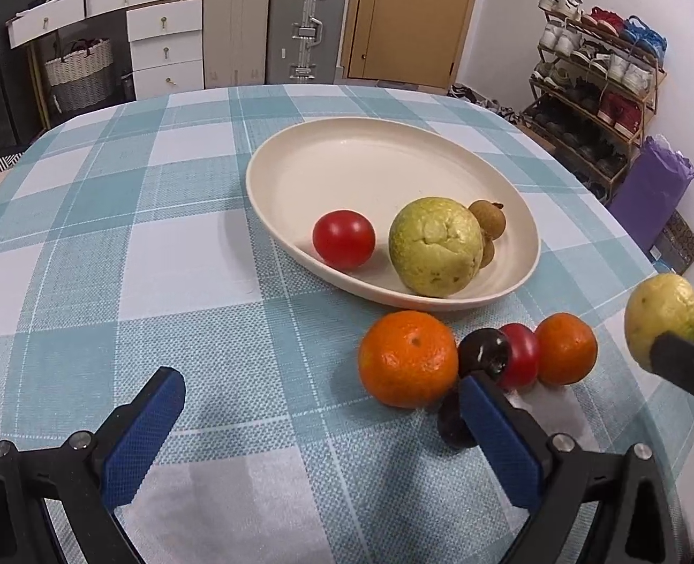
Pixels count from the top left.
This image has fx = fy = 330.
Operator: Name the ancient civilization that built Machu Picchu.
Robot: Machu Picchu was built by the Inca civilization.
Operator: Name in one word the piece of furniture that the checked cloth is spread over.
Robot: Table
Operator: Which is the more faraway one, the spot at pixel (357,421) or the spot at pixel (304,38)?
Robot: the spot at pixel (304,38)
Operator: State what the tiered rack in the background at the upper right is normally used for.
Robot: Storing shoes
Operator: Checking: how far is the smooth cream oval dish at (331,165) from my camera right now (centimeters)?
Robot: 26.5cm
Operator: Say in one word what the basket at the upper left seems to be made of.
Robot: Wicker
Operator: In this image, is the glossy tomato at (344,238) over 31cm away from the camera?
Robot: nope
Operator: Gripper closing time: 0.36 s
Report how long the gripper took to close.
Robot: 0.36 seconds
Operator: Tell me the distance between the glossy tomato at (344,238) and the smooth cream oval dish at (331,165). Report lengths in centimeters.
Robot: 11.3cm
